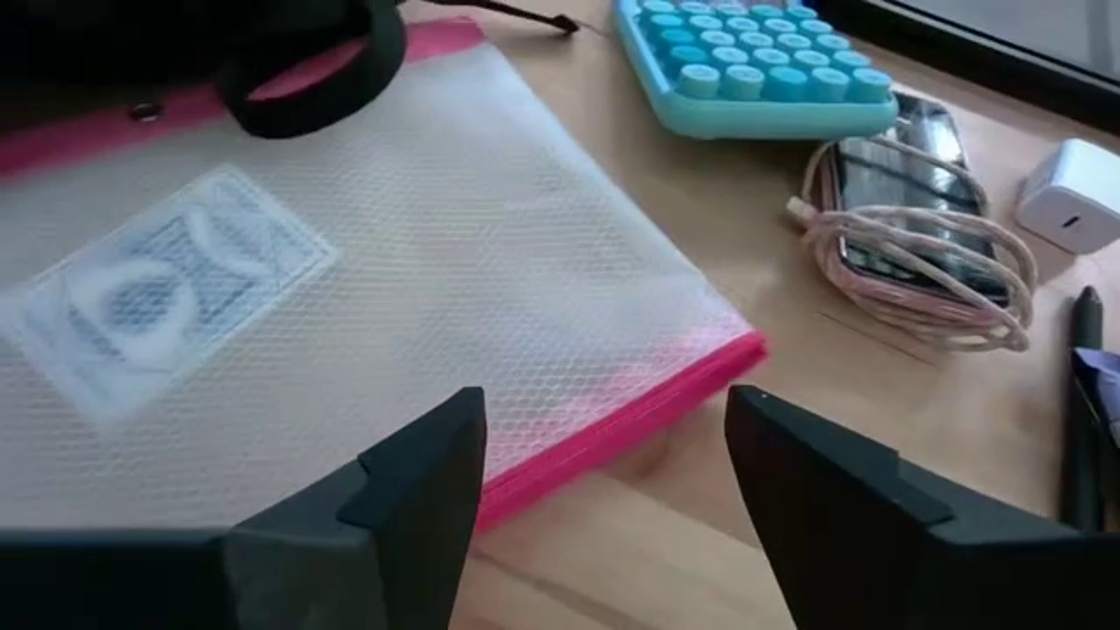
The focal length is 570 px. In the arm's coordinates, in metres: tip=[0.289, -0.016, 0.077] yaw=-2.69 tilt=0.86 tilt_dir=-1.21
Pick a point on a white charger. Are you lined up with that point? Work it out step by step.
White charger: at (1070, 193)
Where the gripper would land if lowered straight down: (562, 502)
Error right in the image ~ 0.237 m
Error up in the image ~ 0.141 m
Image right, in the arm's axes = (cos(yaw), sin(yaw)) = (cos(-2.69), sin(-2.69)) = (-0.900, -0.436)
Image up, in the arm's axes = (-sin(yaw), cos(yaw)) = (0.436, -0.900)
Move = error right * image right + error up * image up = 0.237 * (-0.900, -0.436) + 0.141 * (0.436, -0.900) = (-0.152, -0.230) m
Target = tip + move = (0.289, -0.016) + (-0.152, -0.230) = (0.137, -0.246) m
Distance to move = sqrt((-0.152)**2 + (-0.230)**2) = 0.276 m
Lined up (within 0.02 m)? 0.276 >= 0.02, so no
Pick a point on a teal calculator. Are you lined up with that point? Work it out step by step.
Teal calculator: at (753, 63)
Where the gripper would land if lowered straight down: (562, 502)
Error right in the image ~ 0.083 m
Error up in the image ~ 0.187 m
Image right, in the arm's axes = (cos(yaw), sin(yaw)) = (cos(-2.69), sin(-2.69)) = (-0.900, -0.436)
Image up, in the arm's axes = (-sin(yaw), cos(yaw)) = (0.436, -0.900)
Move = error right * image right + error up * image up = 0.083 * (-0.900, -0.436) + 0.187 * (0.436, -0.900) = (0.007, -0.204) m
Target = tip + move = (0.289, -0.016) + (0.007, -0.204) = (0.296, -0.220) m
Distance to move = sqrt(0.007**2 + (-0.204)**2) = 0.204 m
Lined up (within 0.02 m)? 0.204 >= 0.02, so no
